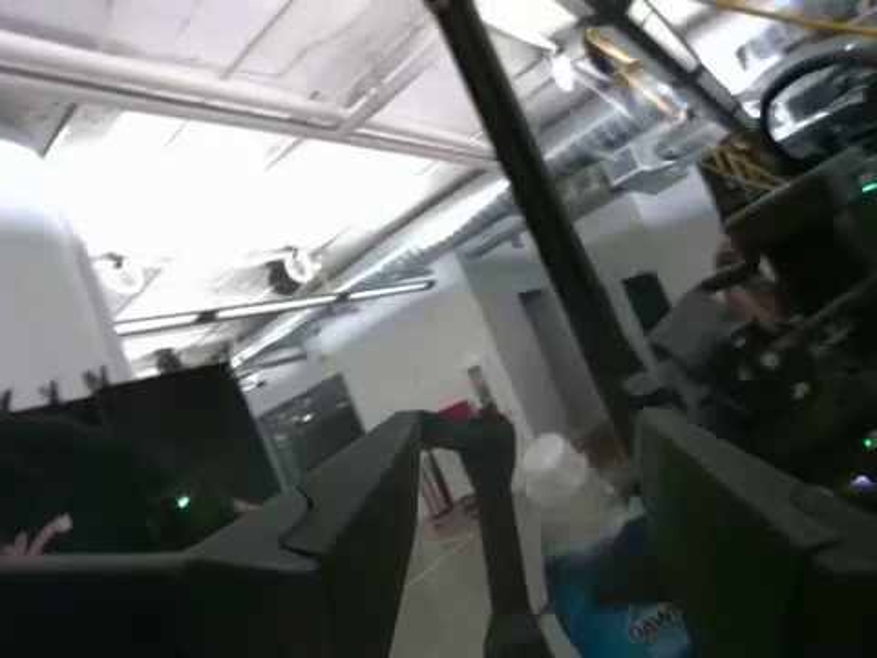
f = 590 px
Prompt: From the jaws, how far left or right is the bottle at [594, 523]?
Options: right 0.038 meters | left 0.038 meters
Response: right 0.038 meters

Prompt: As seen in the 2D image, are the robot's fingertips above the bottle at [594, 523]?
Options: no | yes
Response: yes

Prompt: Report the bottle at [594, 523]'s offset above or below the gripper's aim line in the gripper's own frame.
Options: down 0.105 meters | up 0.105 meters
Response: down 0.105 meters

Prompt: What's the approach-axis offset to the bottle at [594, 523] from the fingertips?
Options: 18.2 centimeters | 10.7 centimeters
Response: 10.7 centimeters

